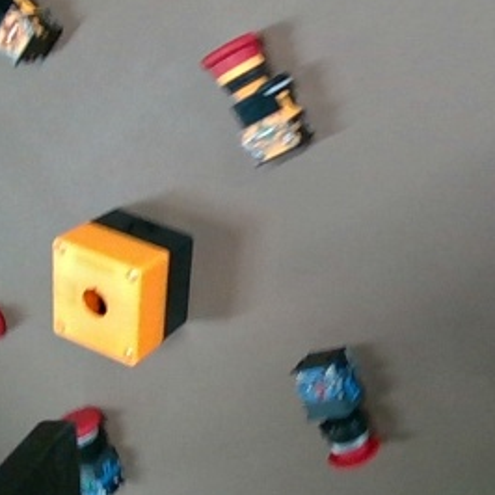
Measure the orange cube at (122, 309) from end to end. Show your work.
Real size ~ 11.1 cm
Endpoints: (122, 211), (122, 363)
Size in the image = 363 - 211 = 152 px
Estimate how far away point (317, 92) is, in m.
0.449
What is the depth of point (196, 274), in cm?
53.1
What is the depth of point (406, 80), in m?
0.426
